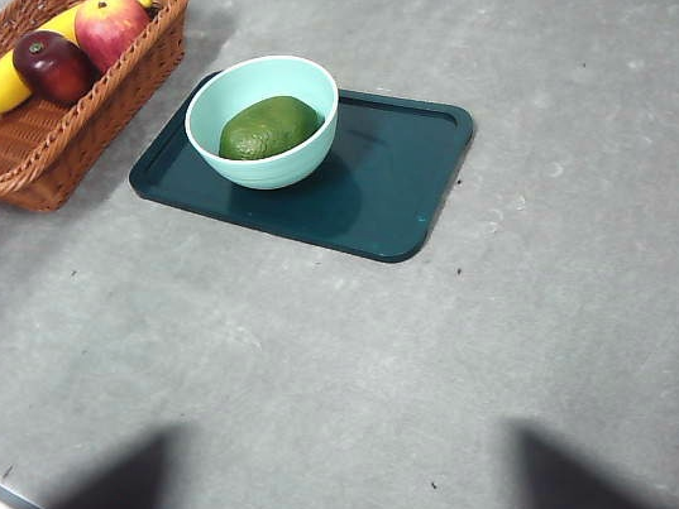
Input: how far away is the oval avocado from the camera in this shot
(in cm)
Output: ~43.7 centimeters.
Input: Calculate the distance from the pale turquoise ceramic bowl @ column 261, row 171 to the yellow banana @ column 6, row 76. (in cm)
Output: ~29.7 centimeters.
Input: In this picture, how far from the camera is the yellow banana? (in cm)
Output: ~52.6 centimeters.
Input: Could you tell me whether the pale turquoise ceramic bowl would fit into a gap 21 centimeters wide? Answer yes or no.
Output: Yes.
